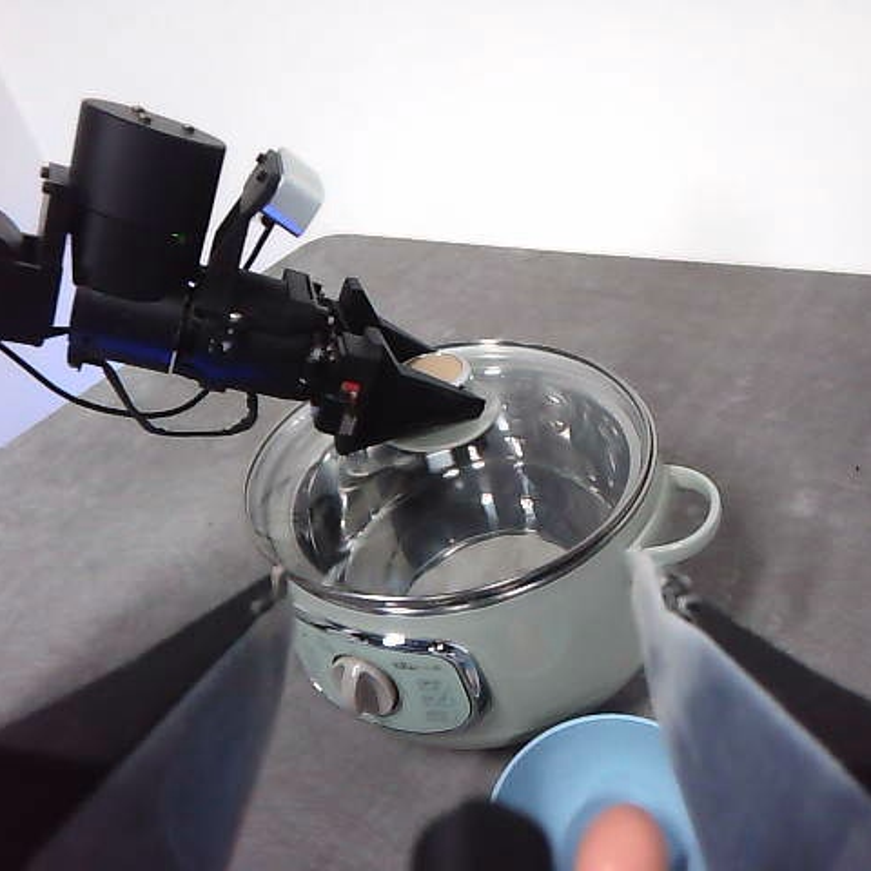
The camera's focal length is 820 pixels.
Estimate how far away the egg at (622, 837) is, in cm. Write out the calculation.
Physical size ≈ 3.8 cm
Opposite edges: (583, 837), (665, 837)
Apparent size = 665 - 583 = 82 px
Depth = focal length * physical size / apparent size = 820 * 3.8 / 82 = 38.0 cm
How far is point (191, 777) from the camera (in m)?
0.09
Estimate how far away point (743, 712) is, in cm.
9.5
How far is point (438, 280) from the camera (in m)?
0.95
